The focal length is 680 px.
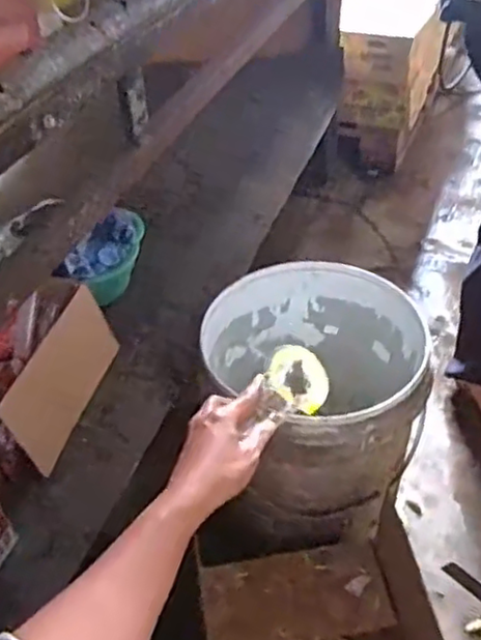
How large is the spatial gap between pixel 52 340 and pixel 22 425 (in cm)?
10.7

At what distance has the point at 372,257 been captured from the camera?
170.4 centimetres

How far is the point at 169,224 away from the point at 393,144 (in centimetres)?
81.4

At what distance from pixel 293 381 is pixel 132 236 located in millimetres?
448

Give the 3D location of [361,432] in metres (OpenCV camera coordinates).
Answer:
(0.142, 0.131, 0.812)

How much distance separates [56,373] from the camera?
833 mm

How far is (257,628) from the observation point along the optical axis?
865 millimetres

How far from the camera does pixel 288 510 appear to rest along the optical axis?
900mm

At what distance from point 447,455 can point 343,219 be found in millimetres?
730

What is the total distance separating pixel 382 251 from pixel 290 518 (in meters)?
0.947

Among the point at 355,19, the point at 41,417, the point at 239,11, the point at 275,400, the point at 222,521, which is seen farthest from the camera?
the point at 355,19

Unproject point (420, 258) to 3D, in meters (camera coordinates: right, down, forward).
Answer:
(0.418, -0.144, 1.563)

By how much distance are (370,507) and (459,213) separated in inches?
35.33

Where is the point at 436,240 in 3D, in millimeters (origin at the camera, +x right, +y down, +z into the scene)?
(464, -188, 1584)

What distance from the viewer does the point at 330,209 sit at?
172.0 cm

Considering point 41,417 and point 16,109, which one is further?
point 41,417

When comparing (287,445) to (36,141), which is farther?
(287,445)

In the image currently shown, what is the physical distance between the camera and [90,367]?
89.7cm

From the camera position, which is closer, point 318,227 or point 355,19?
point 318,227

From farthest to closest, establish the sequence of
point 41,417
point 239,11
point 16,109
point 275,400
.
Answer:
point 239,11, point 41,417, point 275,400, point 16,109

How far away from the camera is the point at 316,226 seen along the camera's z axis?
68.00 inches

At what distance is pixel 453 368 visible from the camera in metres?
1.226

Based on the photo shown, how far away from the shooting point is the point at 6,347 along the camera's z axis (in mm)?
840
